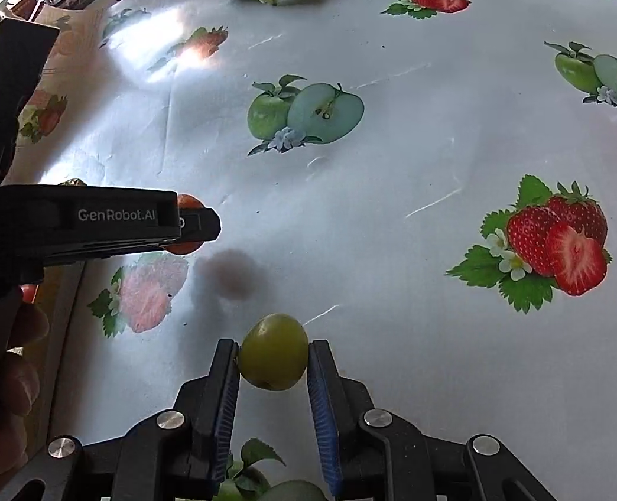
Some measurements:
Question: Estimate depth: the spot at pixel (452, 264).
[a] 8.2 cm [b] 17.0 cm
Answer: [b] 17.0 cm

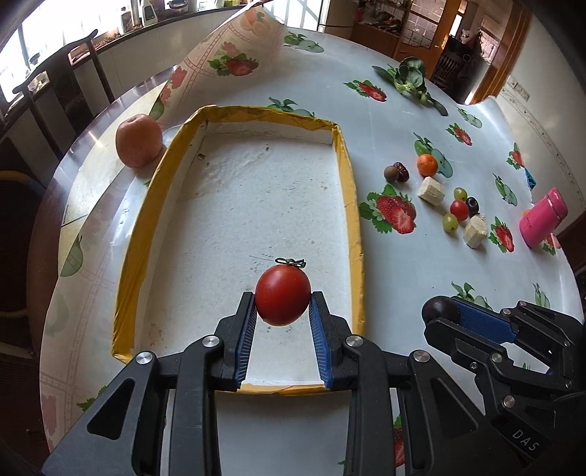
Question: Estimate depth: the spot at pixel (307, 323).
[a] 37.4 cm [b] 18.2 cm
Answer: [b] 18.2 cm

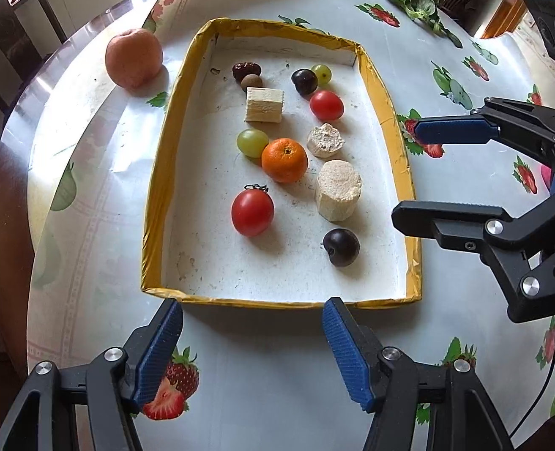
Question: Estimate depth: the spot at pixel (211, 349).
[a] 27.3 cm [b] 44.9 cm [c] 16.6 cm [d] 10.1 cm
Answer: [c] 16.6 cm

